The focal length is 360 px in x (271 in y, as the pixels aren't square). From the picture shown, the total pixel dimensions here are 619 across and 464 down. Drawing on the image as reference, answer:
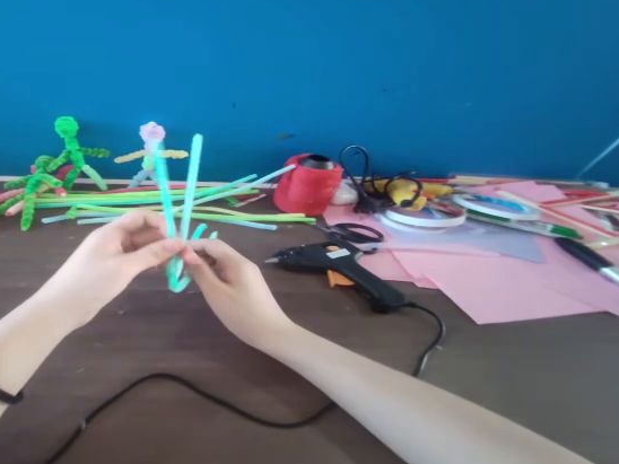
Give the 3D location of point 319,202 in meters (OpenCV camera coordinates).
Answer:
(0.012, -0.048, 0.484)

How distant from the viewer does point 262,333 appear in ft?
0.98

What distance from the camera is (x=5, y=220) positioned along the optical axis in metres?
0.33

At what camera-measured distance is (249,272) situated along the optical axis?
31.0 centimetres

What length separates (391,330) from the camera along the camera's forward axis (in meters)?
0.39

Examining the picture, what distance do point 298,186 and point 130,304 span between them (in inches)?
10.52

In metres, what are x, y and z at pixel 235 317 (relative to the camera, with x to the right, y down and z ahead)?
(-0.055, 0.087, 0.295)

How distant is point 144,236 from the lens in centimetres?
25.5

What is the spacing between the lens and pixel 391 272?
1.478 feet

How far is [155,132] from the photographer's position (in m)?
0.39

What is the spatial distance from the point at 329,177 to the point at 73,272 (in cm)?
33.3

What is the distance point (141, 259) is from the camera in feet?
0.76

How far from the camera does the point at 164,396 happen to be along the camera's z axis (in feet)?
0.87

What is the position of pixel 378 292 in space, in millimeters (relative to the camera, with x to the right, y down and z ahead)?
(56, 72, 400)

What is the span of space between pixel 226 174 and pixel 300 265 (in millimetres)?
1186
